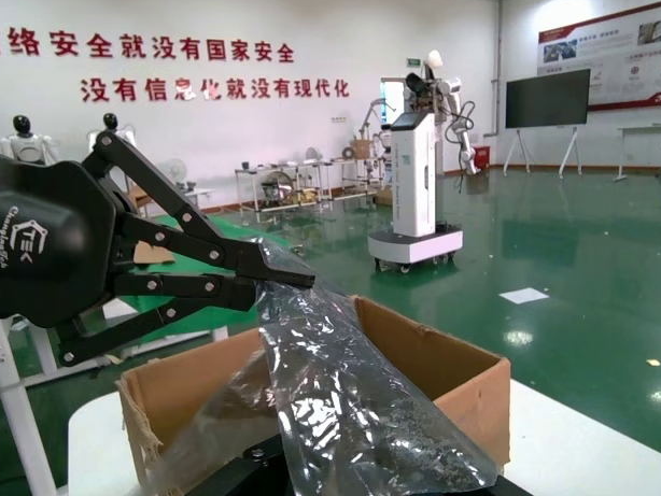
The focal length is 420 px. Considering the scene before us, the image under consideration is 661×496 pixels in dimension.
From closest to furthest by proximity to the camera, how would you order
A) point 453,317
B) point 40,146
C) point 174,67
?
point 453,317
point 40,146
point 174,67

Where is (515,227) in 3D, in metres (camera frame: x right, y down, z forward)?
(1.841, -0.203, 4.198)

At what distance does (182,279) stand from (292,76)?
6.761 meters

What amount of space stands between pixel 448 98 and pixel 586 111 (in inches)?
154.39

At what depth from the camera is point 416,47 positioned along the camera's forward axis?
707.8cm

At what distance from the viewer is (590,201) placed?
16.272 ft

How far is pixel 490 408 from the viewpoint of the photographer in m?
0.385

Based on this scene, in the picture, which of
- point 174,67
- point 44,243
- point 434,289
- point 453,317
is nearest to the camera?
point 44,243

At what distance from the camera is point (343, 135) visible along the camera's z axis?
6.875m

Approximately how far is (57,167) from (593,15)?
7556 mm

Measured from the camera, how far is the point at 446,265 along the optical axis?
10.885 ft

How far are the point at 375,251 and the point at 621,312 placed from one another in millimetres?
1627

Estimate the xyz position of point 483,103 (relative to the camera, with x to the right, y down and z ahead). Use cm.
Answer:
(282.2, -265.3, 773.4)

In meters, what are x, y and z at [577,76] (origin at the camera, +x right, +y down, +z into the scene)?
(3.421, -2.370, 5.792)

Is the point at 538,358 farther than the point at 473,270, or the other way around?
the point at 473,270

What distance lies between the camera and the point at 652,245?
3321 millimetres

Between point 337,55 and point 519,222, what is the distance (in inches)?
158.01

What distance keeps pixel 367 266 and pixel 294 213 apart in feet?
8.786

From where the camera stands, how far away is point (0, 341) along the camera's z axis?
3.932ft

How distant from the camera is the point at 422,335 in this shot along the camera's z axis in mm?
487

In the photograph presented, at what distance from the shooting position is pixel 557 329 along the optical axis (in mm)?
2200

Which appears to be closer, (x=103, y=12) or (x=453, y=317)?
(x=453, y=317)

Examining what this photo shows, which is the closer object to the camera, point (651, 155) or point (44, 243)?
point (44, 243)
